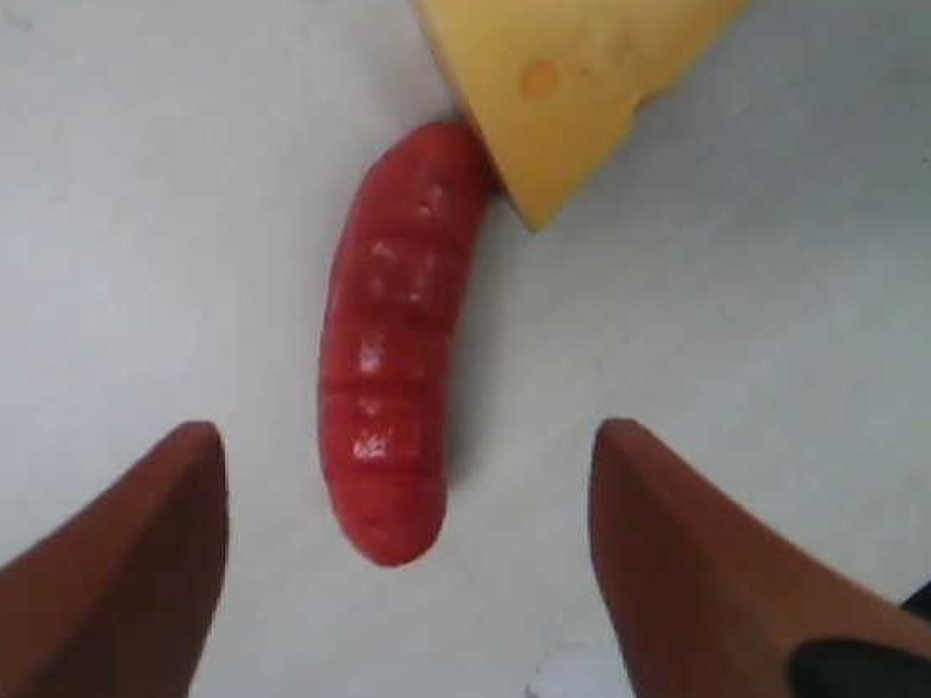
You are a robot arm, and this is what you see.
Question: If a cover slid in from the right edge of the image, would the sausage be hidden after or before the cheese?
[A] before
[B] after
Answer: [B] after

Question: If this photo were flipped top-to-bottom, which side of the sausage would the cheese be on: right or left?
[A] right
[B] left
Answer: [A] right

